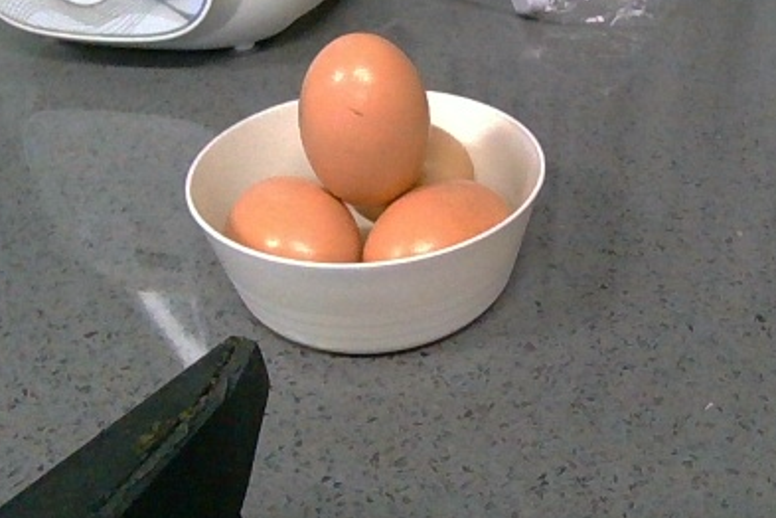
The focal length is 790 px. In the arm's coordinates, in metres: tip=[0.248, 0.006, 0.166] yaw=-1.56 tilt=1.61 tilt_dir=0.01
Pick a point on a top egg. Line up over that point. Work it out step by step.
Top egg: pixel (366, 121)
Where the gripper would land: below the picture
Gap right in the picture ≈ -0.052 m
Gap up in the picture ≈ 0.147 m
Picture right, in the arm's axes = (cos(yaw), sin(yaw)) = (cos(-1.56), sin(-1.56)) = (0.011, -1.000)
Picture up, in the arm's axes = (-sin(yaw), cos(yaw)) = (1.000, 0.011)
Move = gap right × picture right + gap up × picture up = -0.052 × (0.011, -1.000) + 0.147 × (1.000, 0.011) = (0.146, 0.054) m
Goal = tip + move = (0.248, 0.006) + (0.146, 0.054) = (0.394, 0.060) m
Distance to move = √(0.146² + 0.054²) = 0.156 m
Lined up before the move (within 0.02 m)? 0.156 ≥ 0.02, so no
